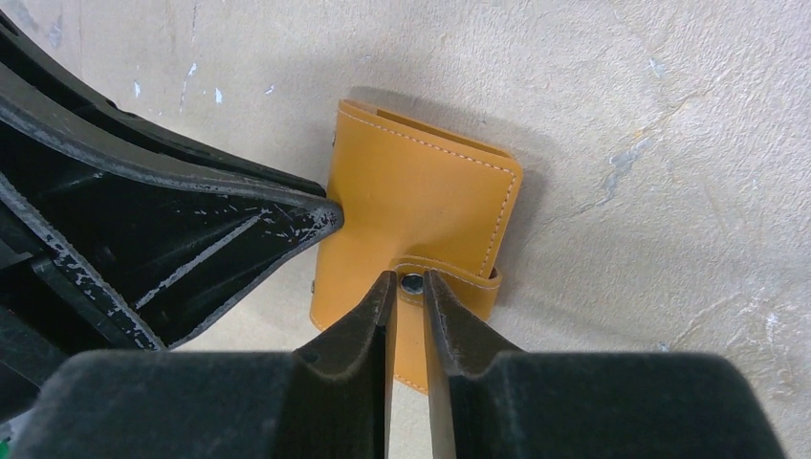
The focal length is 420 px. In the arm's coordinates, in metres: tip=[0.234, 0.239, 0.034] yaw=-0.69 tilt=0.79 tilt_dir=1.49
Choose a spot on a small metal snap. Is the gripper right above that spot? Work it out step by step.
Small metal snap: at (412, 279)
Where the gripper would land: (418, 272)
Offset right in the image: about -0.002 m
Offset up in the image: about -0.003 m
Image right, in the arm's axes = (cos(yaw), sin(yaw)) = (cos(-0.69), sin(-0.69)) = (0.771, -0.637)
Image up, in the arm's axes = (-sin(yaw), cos(yaw)) = (0.637, 0.771)
Move = offset right * image right + offset up * image up = -0.002 * (0.771, -0.637) + (-0.003) * (0.637, 0.771) = (-0.003, -0.001) m
Target = tip + move = (0.234, 0.239) + (-0.003, -0.001) = (0.231, 0.238) m
Length of the move = sqrt((-0.003)^2 + (-0.001)^2) = 0.003 m
Lined up (within 0.02 m)? 0.003 < 0.02, so yes
